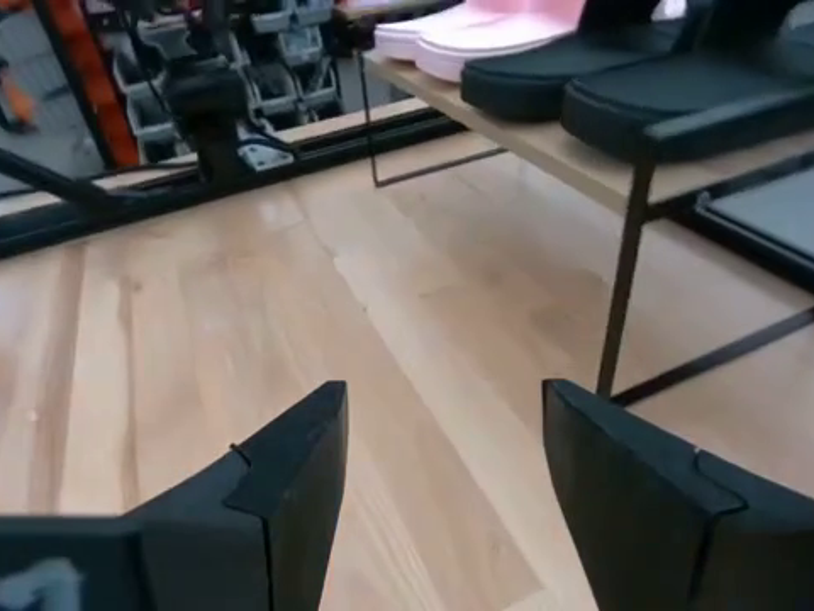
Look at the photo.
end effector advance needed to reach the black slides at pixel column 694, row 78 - 22.2 cm
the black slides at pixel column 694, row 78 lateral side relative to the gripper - right
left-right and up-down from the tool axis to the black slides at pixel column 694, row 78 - 15.4 cm to the right, then 6.8 cm up
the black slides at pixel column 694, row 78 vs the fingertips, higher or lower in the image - higher
